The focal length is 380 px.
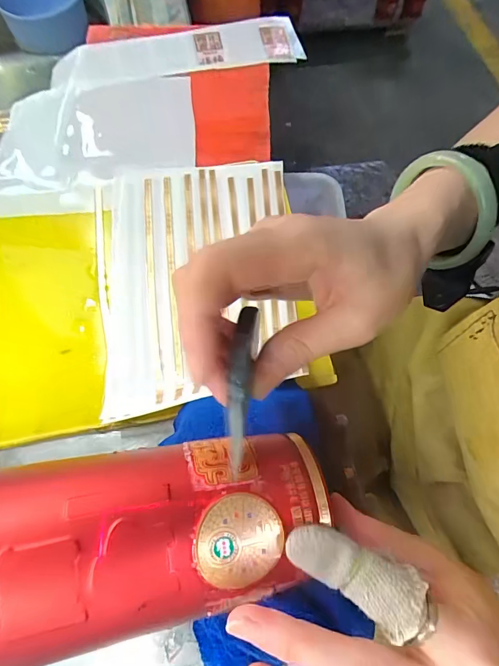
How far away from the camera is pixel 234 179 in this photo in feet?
1.276

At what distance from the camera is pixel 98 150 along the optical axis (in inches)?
17.97

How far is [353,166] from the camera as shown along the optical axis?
125.5 cm

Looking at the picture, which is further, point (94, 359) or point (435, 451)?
point (94, 359)

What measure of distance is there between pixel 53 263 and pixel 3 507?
24.3 cm

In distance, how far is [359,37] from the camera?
1.770 metres

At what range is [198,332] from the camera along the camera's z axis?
140 mm

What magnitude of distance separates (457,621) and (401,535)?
4.9 centimetres

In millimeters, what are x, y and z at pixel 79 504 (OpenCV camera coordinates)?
(-70, 71, 154)

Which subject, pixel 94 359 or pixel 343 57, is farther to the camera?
pixel 343 57

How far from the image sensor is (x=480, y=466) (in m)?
0.186

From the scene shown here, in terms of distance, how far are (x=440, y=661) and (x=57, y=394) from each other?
0.293m

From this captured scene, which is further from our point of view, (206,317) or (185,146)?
(185,146)

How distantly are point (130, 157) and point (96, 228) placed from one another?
0.146 metres

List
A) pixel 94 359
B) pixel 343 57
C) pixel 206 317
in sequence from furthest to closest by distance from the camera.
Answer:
pixel 343 57
pixel 94 359
pixel 206 317

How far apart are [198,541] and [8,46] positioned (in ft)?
2.450

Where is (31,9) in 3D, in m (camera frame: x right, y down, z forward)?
(-0.301, -0.444, 0.576)

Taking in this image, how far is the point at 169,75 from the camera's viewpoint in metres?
0.470

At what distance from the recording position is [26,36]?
1.904ft

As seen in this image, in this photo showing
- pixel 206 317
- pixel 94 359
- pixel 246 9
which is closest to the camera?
pixel 206 317

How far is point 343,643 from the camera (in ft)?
0.466

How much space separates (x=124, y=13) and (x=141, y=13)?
0.189ft

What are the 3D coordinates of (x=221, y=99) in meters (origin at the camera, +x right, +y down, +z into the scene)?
(-0.030, -0.257, 0.447)
